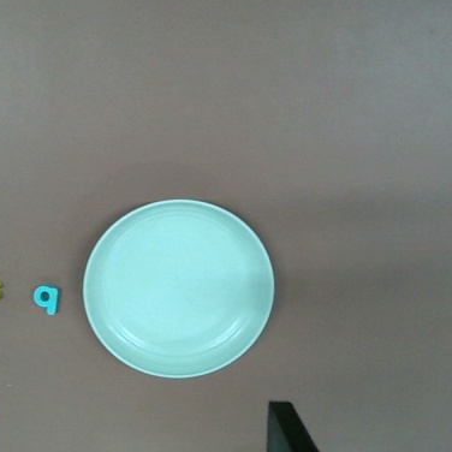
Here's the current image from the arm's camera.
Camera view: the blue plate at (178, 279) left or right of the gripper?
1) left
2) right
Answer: 2
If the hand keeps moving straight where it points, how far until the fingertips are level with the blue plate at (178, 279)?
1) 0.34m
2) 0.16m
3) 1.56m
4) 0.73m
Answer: 1
